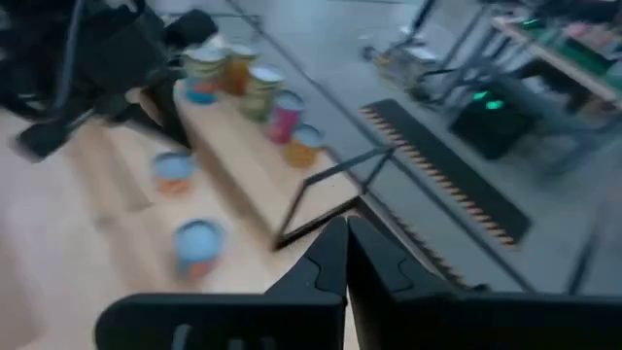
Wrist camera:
**what is distance of the point at (202, 94) to the camera
In centimetres, please. Reply in plain English.**
Looking through the camera, the point at (202, 94) is about 60 centimeters away.

**what is distance of the point at (417, 100) to the camera
In centimetres, please. Reply in plain English.**
Looking through the camera, the point at (417, 100) is about 300 centimeters away.

**what is distance of the point at (417, 63) to the camera
In centimetres, please. Reply in plain English.**
Looking through the camera, the point at (417, 63) is about 336 centimeters away.

**what is distance of the point at (535, 239) to the camera
In centimetres, please. Reply in plain English.**
Looking through the camera, the point at (535, 239) is about 221 centimeters away.

**what is distance of the point at (39, 191) to the camera
In centimetres, please. Reply in plain English.**
Looking through the camera, the point at (39, 191) is about 45 centimeters away.

**what is distance of the point at (435, 157) to the camera
In centimetres, please. Reply in plain English.**
Looking through the camera, the point at (435, 157) is about 248 centimeters away.

**From the viewpoint of this shot, is the point at (215, 201) under 40 centimeters away? (yes/no)**
no

